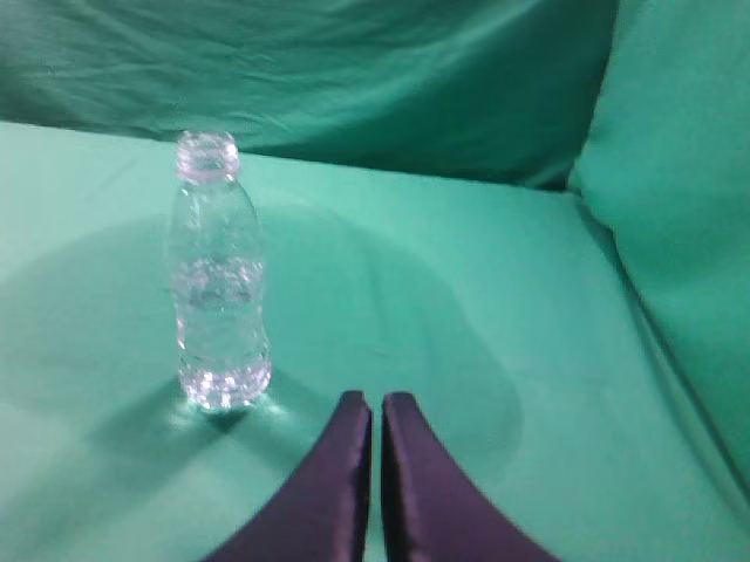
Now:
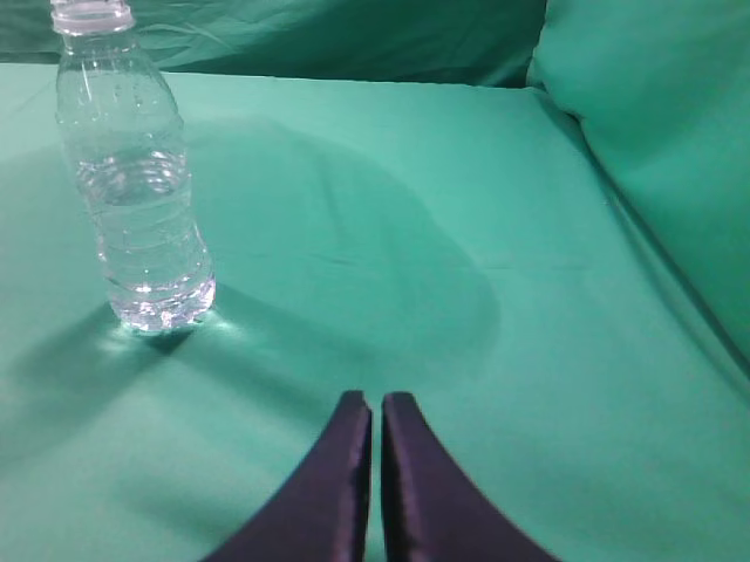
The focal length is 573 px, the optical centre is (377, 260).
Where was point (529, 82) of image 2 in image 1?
[568, 187]
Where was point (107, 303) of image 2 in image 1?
[176, 379]
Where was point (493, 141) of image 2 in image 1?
[530, 246]
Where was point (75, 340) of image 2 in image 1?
[147, 410]
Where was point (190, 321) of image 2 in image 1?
[246, 402]
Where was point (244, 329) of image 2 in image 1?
[292, 414]
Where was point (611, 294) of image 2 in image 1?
[628, 414]
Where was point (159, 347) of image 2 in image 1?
[218, 424]
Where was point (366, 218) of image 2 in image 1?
[407, 315]
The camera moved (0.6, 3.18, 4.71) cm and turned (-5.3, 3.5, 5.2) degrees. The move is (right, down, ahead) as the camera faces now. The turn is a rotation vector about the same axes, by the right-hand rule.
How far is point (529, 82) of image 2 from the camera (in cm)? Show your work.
Match in image 1: (568, 187)
Lens distortion: small
Without the rotation = (568, 187) rotated by (5.3, -3.5, -5.2) degrees = (523, 119)
Parallax in y = 119 - 82 = 37 px
Pixels from centre = 119 - 260 = -141 px
Depth = (focal length * move down - pixels from centre * move ahead) / parallax = (573 * 3.18 - (-141) * 4.71) / 37 = (1822.14 - (-664.11)) / 37 = 2486.25 / 37 = 67.2 cm
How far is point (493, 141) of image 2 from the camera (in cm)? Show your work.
Match in image 1: (530, 246)
Lens distortion: small
Without the rotation = (530, 246) rotated by (5.3, -3.5, -5.2) degrees = (490, 181)
Parallax in y = 181 - 141 = 40 px
Pixels from centre = 181 - 260 = -79 px
Depth = (focal length * move down - pixels from centre * move ahead) / parallax = (573 * 3.18 - (-79) * 4.71) / 40 = (1822.14 - (-372.09)) / 40 = 2194.23 / 40 = 54.9 cm
